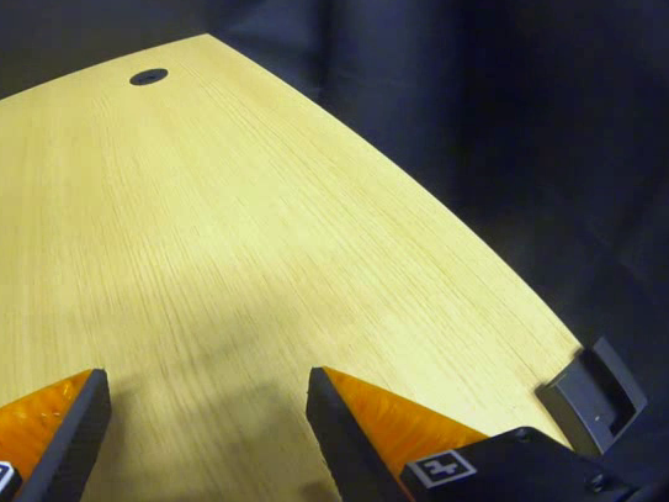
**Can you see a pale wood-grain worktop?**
Yes.

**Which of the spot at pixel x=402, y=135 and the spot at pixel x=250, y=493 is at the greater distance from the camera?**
The spot at pixel x=402, y=135.

